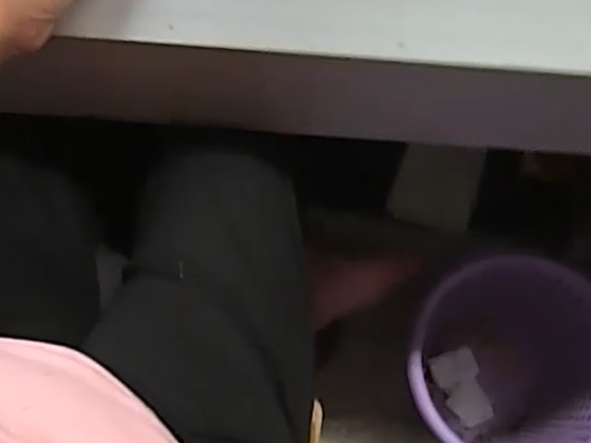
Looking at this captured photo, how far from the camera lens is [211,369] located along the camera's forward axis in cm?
45.2

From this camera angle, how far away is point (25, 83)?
0.53 m

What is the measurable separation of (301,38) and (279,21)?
0.02 metres

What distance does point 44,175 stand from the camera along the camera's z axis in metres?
0.60

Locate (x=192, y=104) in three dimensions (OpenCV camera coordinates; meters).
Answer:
(-0.077, -0.089, 0.529)

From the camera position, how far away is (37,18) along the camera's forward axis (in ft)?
1.38

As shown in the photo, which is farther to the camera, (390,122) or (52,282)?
(52,282)

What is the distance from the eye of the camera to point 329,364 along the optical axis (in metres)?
1.08

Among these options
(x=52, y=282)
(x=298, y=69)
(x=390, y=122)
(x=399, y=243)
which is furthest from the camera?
(x=399, y=243)

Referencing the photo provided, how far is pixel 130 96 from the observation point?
529 mm

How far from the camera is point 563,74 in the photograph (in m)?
0.44

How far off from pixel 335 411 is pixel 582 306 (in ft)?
1.37

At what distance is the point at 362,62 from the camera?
0.45 metres

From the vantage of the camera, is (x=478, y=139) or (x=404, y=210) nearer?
(x=478, y=139)

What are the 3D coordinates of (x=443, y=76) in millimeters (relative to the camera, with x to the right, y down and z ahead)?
(100, -97, 454)

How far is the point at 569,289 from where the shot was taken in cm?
87.8

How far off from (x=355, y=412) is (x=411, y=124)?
2.191 feet

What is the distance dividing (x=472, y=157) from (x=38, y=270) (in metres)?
0.52

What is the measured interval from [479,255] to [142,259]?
520mm

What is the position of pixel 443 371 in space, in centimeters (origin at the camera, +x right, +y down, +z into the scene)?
(23.9, 24.2, 107.4)

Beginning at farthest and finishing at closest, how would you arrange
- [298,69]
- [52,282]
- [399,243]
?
[399,243], [52,282], [298,69]

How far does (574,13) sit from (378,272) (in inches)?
19.31
